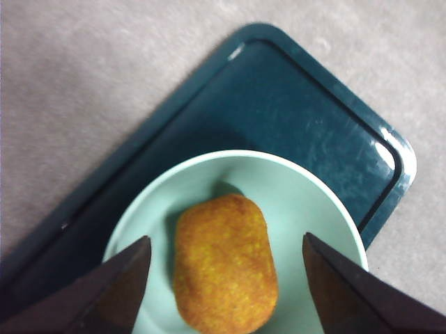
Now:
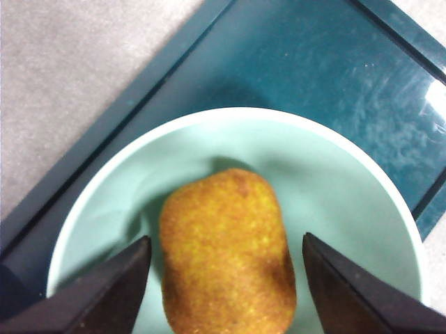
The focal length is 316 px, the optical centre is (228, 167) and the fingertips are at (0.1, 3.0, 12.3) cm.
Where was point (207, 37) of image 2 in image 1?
[198, 97]
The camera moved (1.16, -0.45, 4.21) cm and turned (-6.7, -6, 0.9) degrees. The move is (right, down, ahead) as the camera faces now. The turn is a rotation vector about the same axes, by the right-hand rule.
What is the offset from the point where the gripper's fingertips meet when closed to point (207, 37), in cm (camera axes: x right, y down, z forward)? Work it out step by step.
Same point in image 1: (198, 97)
Lens distortion: small
With the camera's turn undone = (198, 97) rotated by (6.7, 6, -0.9) degrees = (229, 58)
Shift in x = 229 - 207 = 22 px
Pixels from centre = 229 - 228 = 1 px
Depth = (focal length * move right - pixels from centre * move ahead) / shift = (316 * 1.16 - 1 * 4.21) / 22 = (366.56 - 4.21) / 22 = 362.35 / 22 = 16.5 cm
Right of the camera = (x - centre x) * depth / focal length = (207 - 228) * 16.5 / 316 = -1.1 cm
Down from the camera = (y - centre y) * depth / focal length = (37 - 167) * 16.5 / 316 = -6.8 cm
From the fingertips = (right, down, depth) - fingertips = (-1.1, -6.8, 16.5) - (0.1, 3.0, 12.3) = (-1.2, -9.8, 4.2) cm
Between the fingers? no
